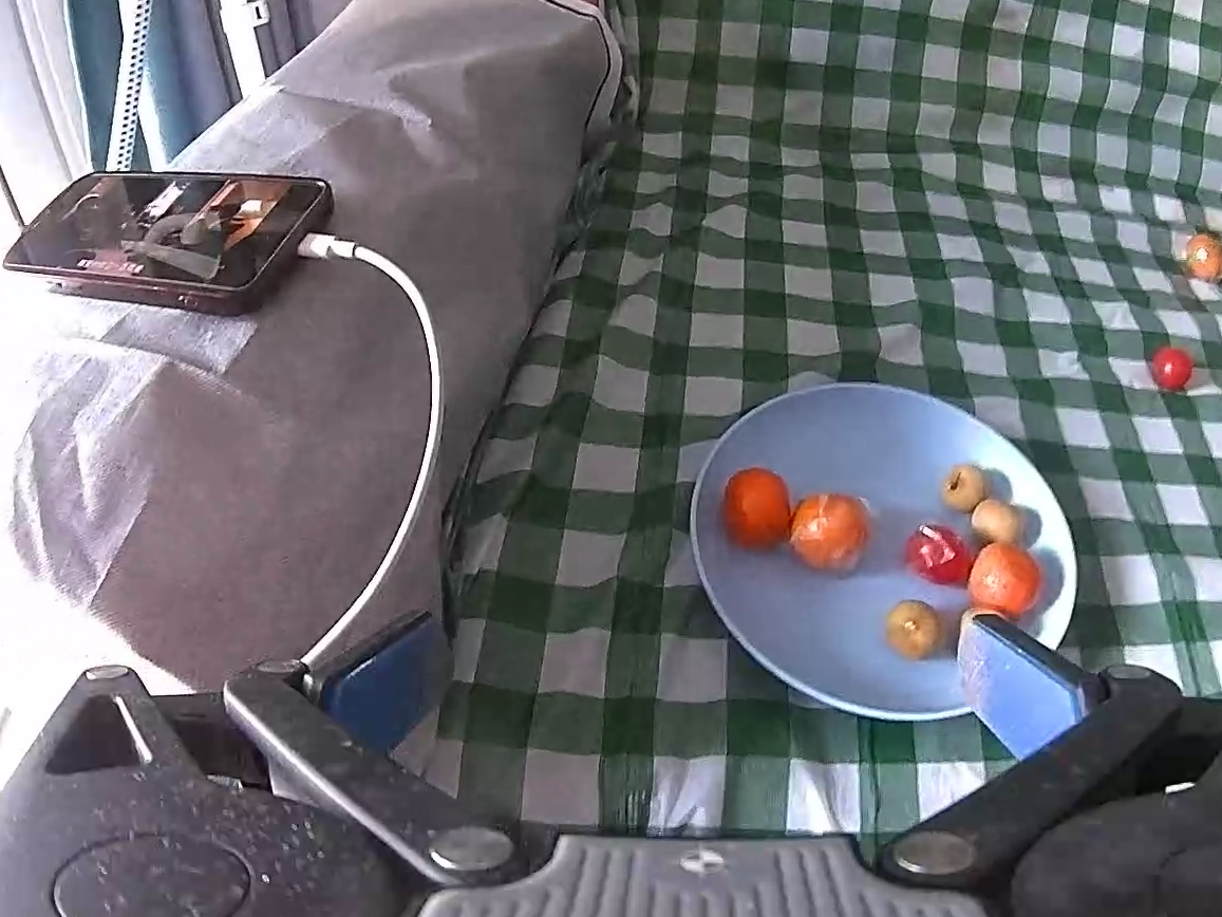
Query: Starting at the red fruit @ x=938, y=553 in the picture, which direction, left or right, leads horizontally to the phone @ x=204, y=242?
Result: left
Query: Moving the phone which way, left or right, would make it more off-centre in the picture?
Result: left
